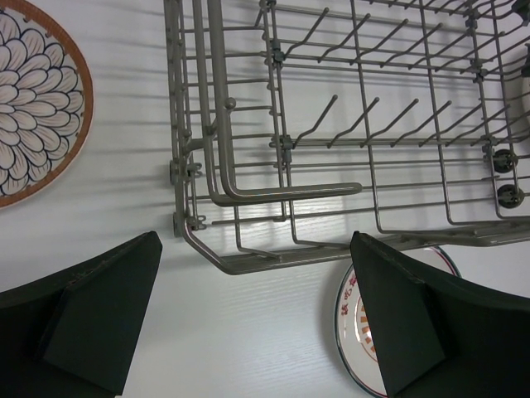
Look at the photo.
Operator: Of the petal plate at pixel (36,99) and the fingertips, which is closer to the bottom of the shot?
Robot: the fingertips
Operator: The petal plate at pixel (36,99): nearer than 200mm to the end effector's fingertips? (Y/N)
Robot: N
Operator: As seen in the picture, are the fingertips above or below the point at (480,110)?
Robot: below
